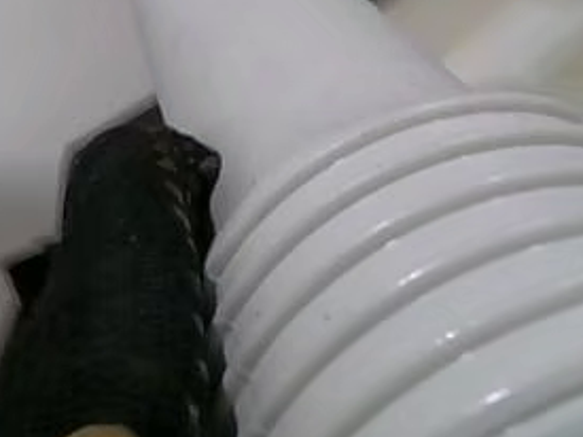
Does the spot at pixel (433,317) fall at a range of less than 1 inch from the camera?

no

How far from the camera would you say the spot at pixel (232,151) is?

3.6 inches

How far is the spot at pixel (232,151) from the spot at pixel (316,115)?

0.4 inches

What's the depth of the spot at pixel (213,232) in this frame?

3.2 inches

